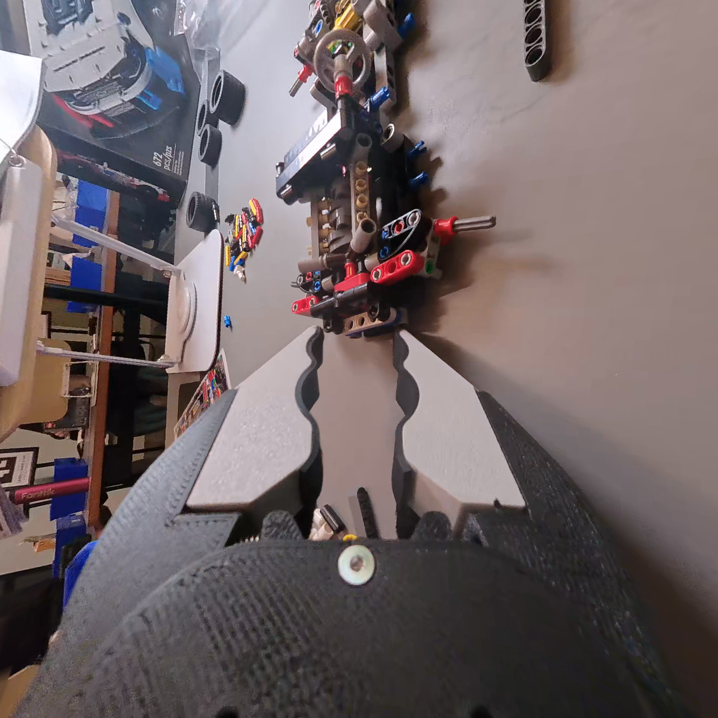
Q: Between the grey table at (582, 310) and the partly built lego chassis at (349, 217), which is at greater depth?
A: The partly built lego chassis.
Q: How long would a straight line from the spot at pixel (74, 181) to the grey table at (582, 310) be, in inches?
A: 84.0 in.
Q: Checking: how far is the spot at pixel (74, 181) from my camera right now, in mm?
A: 1442 mm.
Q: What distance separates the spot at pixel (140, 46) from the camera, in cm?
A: 40.0 cm.
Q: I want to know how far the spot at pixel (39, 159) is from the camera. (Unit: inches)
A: 11.9 in.
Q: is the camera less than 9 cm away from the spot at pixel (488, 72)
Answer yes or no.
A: No.
